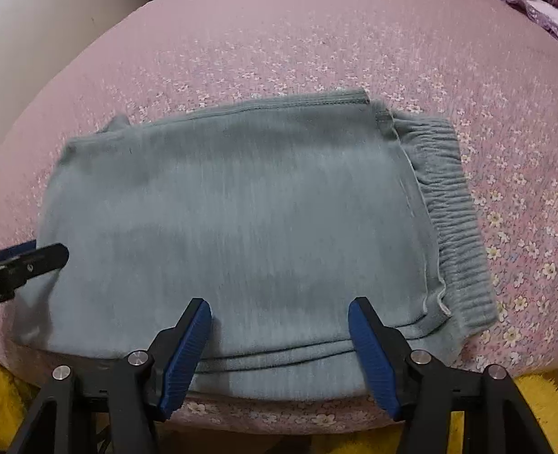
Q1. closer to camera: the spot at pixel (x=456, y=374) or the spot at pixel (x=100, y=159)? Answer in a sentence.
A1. The spot at pixel (x=456, y=374) is closest.

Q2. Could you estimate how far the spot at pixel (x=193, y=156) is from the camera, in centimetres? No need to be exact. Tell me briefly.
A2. Close to 17 cm.

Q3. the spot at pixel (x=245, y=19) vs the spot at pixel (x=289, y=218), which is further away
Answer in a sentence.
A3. I'd go with the spot at pixel (x=245, y=19).

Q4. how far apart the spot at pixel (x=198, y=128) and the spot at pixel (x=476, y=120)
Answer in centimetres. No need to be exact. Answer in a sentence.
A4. I'd say 21 cm.

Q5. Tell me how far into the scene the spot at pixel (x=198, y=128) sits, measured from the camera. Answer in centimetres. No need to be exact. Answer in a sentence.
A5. I'd estimate 17 cm.

